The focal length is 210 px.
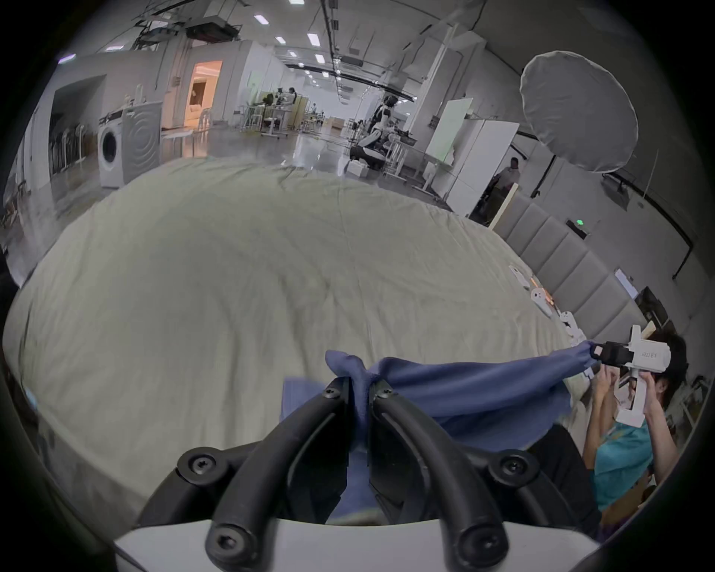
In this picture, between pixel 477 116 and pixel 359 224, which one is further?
pixel 477 116

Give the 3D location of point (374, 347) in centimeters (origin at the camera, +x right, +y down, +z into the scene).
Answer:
(2.5, 9.0, 30.6)

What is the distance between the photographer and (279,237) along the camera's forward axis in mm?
425

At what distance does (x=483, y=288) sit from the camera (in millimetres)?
577

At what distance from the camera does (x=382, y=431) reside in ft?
0.245

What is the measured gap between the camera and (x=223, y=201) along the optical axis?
0.471 meters

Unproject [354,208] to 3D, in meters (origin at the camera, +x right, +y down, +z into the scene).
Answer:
(-0.012, -0.257, 0.668)

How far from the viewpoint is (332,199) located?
0.673 metres

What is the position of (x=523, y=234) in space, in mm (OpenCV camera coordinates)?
(987, -311, 994)

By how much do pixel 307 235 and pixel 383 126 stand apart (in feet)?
13.002

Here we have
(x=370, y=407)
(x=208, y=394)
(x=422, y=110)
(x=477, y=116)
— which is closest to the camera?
(x=370, y=407)

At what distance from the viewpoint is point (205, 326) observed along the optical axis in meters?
0.235

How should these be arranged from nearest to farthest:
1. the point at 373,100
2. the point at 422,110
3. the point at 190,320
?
the point at 190,320, the point at 422,110, the point at 373,100

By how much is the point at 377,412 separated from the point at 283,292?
0.915ft

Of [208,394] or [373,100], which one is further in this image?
[373,100]

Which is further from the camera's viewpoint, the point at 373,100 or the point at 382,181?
the point at 373,100

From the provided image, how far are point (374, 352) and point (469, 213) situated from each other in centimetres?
308.9

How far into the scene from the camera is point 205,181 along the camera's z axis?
534 millimetres

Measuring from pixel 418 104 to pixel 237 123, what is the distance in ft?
16.505

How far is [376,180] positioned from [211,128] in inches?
205.26

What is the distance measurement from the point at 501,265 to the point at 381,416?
37.99 inches

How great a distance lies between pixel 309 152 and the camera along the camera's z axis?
3.512m

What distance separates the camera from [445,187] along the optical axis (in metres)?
3.497
